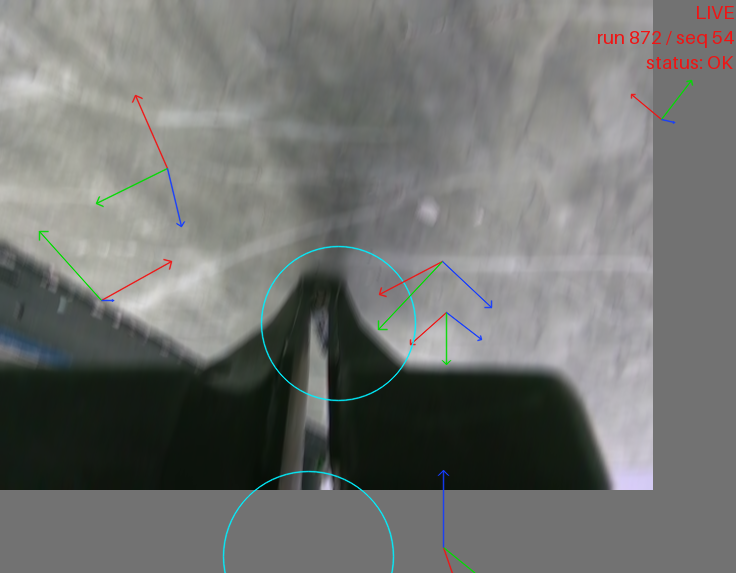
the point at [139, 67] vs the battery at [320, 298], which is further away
the battery at [320, 298]
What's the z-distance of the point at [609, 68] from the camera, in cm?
7.9 cm
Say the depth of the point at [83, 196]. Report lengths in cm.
11.2 cm
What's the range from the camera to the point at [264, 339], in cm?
9.2 cm
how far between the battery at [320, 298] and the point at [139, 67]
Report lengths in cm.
7.9 cm
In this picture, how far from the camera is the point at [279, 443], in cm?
6.1 cm
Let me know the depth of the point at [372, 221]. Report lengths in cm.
11.8 cm
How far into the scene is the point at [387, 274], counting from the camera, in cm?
14.0 cm
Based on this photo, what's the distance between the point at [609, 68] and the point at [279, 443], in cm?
9.3 cm
